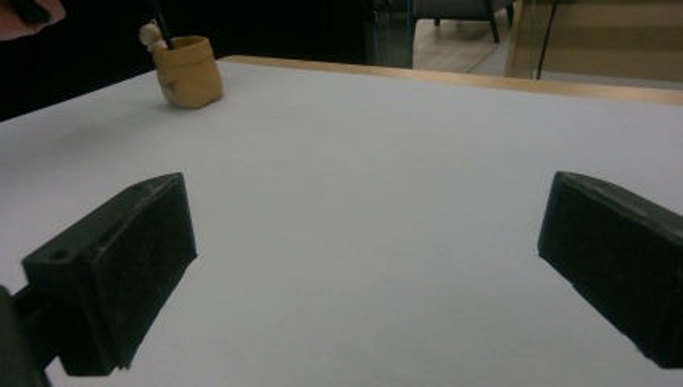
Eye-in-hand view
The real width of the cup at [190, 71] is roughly 78 millimeters.
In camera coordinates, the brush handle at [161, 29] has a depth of 438 millimeters.
